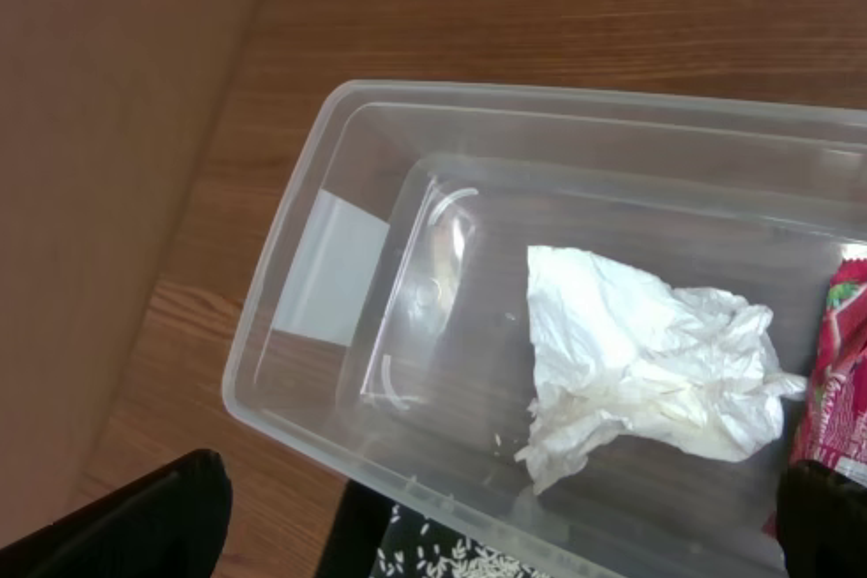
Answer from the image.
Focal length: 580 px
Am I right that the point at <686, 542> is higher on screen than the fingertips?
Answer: No
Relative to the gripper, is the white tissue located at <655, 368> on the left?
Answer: No
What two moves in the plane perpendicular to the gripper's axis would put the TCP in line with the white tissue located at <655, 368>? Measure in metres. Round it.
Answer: 0.07 m right; 0.08 m down
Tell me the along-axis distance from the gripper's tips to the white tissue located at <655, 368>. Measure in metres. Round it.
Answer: 0.15 m
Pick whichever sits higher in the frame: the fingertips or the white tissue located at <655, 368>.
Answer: The white tissue located at <655, 368>
